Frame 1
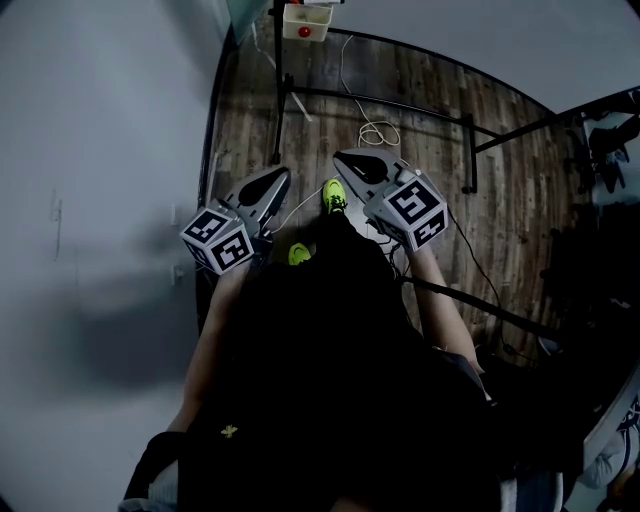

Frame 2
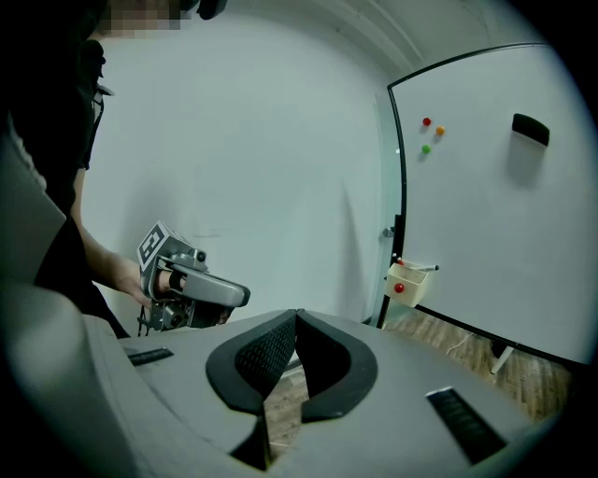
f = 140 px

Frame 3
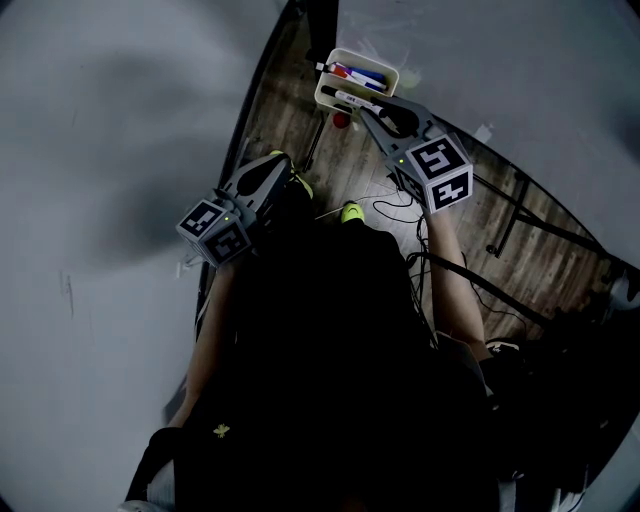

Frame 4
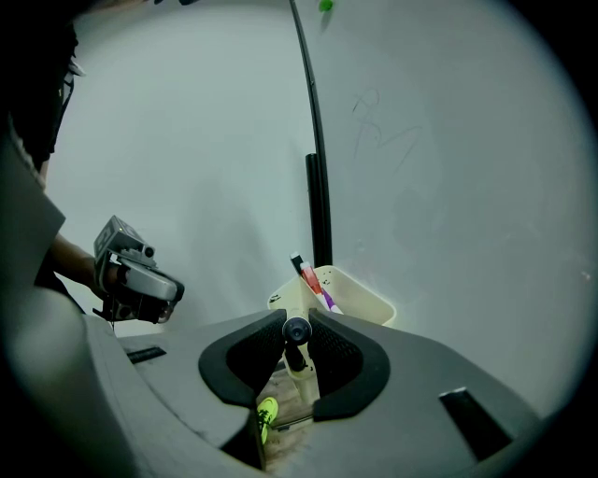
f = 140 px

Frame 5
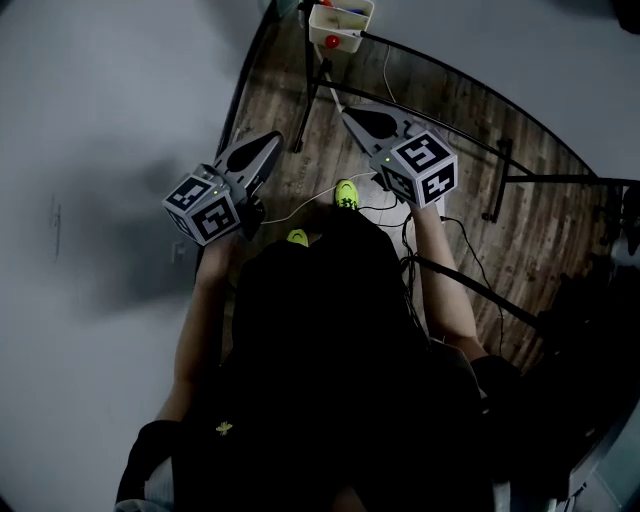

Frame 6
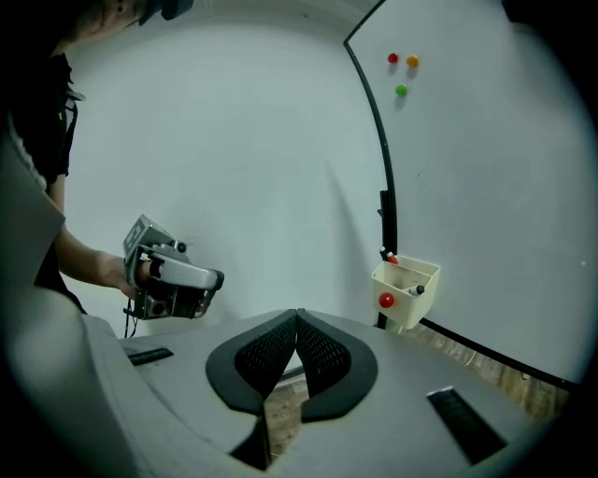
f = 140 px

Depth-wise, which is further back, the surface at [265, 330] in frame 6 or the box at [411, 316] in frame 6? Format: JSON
{"estimate": "box at [411, 316] in frame 6"}

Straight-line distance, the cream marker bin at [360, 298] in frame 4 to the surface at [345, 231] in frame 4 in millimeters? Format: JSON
{"estimate_mm": 80}

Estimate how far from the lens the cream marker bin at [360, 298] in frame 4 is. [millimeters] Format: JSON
{"estimate_mm": 149}

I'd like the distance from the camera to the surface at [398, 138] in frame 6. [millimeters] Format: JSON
{"estimate_mm": 248}

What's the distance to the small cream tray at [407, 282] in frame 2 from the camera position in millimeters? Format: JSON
{"estimate_mm": 349}

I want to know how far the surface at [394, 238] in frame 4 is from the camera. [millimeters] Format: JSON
{"estimate_mm": 103}

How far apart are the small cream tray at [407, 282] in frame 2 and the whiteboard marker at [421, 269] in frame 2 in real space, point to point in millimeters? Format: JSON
{"estimate_mm": 86}

